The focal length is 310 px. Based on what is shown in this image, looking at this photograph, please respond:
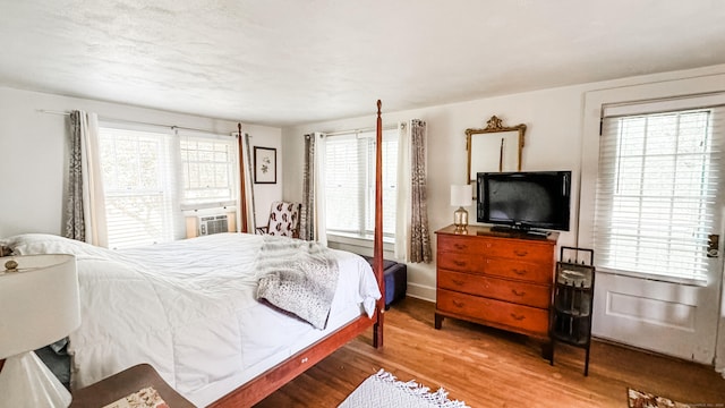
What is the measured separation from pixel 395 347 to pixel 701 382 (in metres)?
2.24

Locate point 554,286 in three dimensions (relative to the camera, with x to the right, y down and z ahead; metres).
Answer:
(1.59, 0.68, 2.57)

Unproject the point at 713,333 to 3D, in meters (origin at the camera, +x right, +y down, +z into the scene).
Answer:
(2.75, 1.02, 2.44)

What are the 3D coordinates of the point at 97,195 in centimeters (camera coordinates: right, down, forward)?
(-268, -9, 316)

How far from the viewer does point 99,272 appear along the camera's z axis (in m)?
1.55

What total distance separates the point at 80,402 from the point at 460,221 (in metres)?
2.98

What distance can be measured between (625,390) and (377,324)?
1.82m

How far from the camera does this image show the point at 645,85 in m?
2.57

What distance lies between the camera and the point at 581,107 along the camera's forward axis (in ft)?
9.30

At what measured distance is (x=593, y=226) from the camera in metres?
2.84

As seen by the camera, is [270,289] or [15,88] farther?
[15,88]

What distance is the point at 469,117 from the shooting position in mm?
3410

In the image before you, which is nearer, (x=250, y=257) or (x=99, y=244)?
(x=250, y=257)

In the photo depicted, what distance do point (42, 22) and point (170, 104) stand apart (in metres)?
1.88

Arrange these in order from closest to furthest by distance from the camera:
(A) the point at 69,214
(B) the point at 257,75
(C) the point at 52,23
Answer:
(C) the point at 52,23 → (B) the point at 257,75 → (A) the point at 69,214

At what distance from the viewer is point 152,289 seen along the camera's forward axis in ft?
5.25

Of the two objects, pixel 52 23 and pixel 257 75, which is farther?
pixel 257 75

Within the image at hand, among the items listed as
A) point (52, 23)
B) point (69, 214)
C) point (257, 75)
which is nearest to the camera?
point (52, 23)

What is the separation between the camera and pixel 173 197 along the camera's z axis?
12.7 ft

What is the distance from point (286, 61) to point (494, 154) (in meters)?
2.25

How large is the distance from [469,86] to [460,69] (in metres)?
0.52

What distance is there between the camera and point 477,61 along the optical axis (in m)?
2.22

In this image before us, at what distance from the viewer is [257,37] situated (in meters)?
1.80
